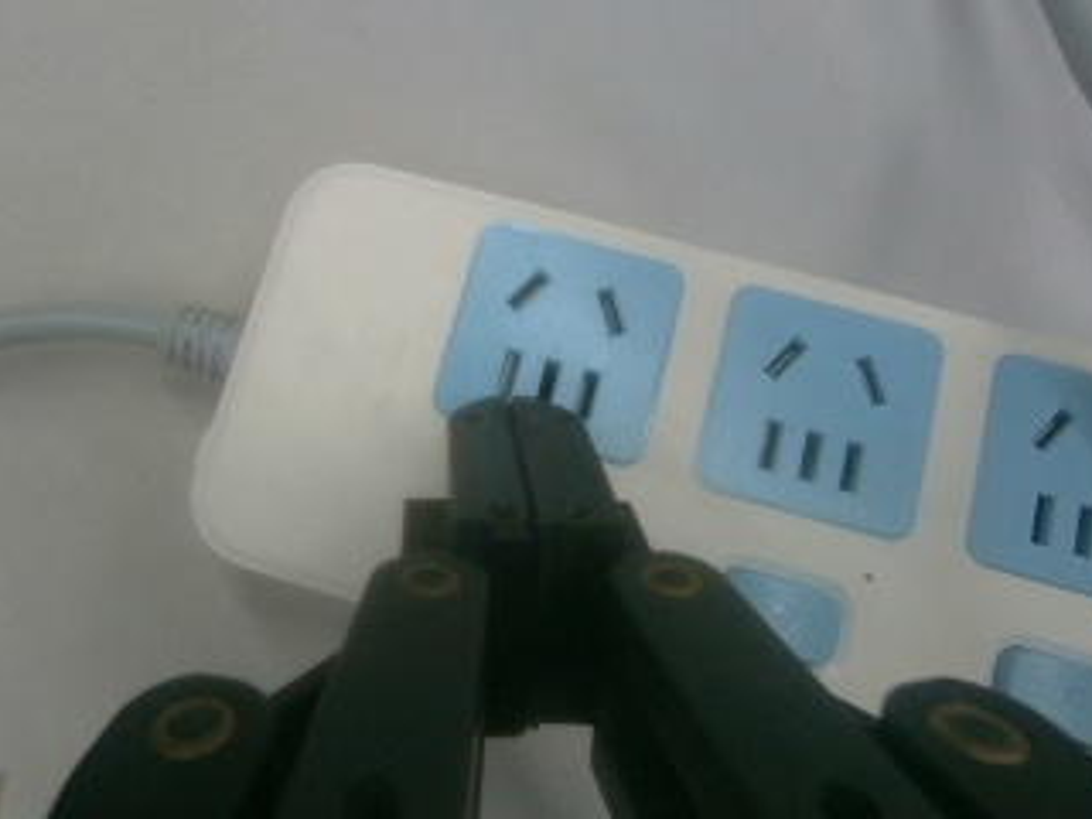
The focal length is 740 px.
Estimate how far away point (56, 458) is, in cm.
14.8
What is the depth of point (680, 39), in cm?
16.0
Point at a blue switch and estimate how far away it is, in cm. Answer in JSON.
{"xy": [796, 605], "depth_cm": 11.0}
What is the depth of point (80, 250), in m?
0.156
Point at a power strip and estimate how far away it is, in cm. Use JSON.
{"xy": [899, 455], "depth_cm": 11.4}
